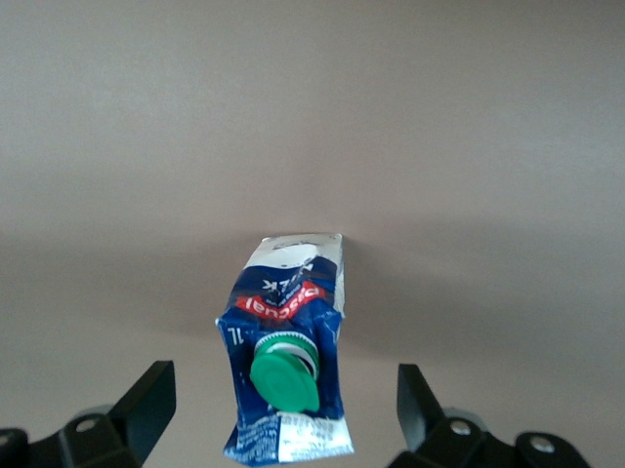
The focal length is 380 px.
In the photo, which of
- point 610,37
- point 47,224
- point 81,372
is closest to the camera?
point 610,37

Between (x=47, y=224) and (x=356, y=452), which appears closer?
(x=47, y=224)

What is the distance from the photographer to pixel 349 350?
0.38 meters

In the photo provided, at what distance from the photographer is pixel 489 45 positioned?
0.32 metres

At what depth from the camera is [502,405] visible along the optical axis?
0.38 metres

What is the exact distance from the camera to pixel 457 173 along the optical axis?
338 millimetres

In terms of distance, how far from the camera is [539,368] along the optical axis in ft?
1.22

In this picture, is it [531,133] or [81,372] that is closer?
[531,133]

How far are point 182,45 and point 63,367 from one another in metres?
0.35

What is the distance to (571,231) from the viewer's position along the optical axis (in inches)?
13.53

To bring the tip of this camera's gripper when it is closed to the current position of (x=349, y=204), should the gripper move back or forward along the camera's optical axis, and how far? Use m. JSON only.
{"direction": "forward", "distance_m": 0.185}

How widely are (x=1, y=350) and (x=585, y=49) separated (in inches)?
24.85

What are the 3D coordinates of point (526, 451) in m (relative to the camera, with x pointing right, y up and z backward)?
(0.053, -0.054, -0.094)

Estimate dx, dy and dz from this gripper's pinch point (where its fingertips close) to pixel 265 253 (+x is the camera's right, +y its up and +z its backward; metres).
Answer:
(-0.027, 0.047, -0.121)

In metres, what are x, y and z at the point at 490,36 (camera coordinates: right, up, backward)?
(0.147, 0.167, -0.314)

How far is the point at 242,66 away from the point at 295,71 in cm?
4.6

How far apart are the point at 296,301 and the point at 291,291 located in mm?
15

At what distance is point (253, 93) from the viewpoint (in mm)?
332

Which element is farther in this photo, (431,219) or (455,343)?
(455,343)

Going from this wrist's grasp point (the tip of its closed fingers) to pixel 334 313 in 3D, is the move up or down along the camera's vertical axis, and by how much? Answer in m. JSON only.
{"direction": "up", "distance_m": 0.023}

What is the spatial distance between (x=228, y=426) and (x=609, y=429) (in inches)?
15.56

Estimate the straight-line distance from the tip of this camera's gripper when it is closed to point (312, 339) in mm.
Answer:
19

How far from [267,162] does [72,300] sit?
24.7cm

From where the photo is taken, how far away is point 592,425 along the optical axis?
383mm

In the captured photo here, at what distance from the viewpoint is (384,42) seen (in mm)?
319

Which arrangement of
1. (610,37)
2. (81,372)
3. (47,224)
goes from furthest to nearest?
(81,372) > (47,224) > (610,37)

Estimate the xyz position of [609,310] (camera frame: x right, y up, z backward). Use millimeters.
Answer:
(281, -72, -357)
